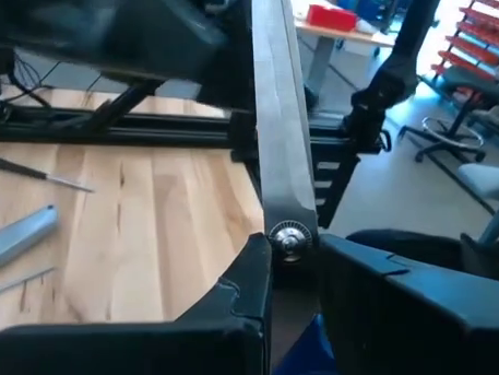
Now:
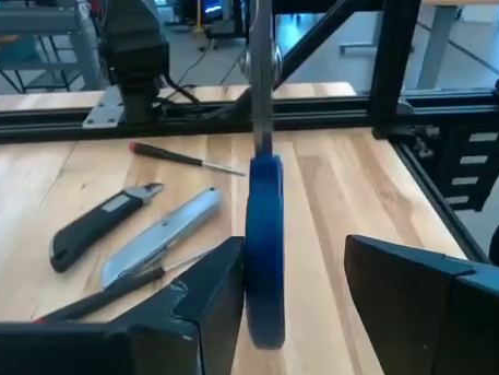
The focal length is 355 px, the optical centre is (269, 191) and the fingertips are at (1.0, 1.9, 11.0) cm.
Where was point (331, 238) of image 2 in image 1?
[171, 261]
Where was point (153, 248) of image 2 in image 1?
out of view
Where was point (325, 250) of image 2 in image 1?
[164, 274]
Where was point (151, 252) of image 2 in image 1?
out of view
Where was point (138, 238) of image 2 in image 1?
out of view
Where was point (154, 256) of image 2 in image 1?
out of view
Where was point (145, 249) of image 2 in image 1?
out of view
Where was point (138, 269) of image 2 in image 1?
out of view
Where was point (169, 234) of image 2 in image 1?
out of view
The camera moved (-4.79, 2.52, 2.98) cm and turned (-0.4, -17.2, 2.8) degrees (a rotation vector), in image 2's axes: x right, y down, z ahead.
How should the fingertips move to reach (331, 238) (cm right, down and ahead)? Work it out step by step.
In image 1: (171, 261)
Lens distortion: small
With the camera's turn undone = (171, 261) rotated by (0.4, 17.2, -2.8) degrees = (283, 258)
Disparity in x = 283 - 331 = -48 px
Pixels from centre = 283 - 269 = 14 px
Depth = (focal length * move right - pixels from centre * move ahead) / disparity = (355 * (-4.79) - 14 * 2.98) / (-48) = (-1700.45 - 41.72) / (-48) = -1742.17 / (-48) = 36.3 cm
Right of the camera = (x - centre x) * depth / focal length = (331 - 269) * 36.3 / 355 = 6.3 cm
Down from the camera = (y - centre y) * depth / focal length = (238 - 191) * 36.3 / 355 = 4.8 cm
Offset = (right, down, depth) - fingertips = (6.3, 4.8, 36.3) - (1.0, 1.9, 11.0) = (5.3, 2.9, 25.3) cm
Between the fingers? no
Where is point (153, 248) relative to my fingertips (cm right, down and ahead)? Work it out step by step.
In image 1: out of view, so can't triangulate
Depth by eye ~ 33.3 cm
Right of the camera = (x - centre x) * depth / focal length = (153 - 269) * 33.3 / 355 = -10.9 cm
Down from the camera = (y - centre y) * depth / focal length = (248 - 191) * 33.3 / 355 = 5.3 cm
Offset = (right, down, depth) - fingertips = (-10.9, 5.3, 33.3) - (1.0, 1.9, 11.0) = (-11.9, 3.4, 22.3) cm
Between the fingers? no
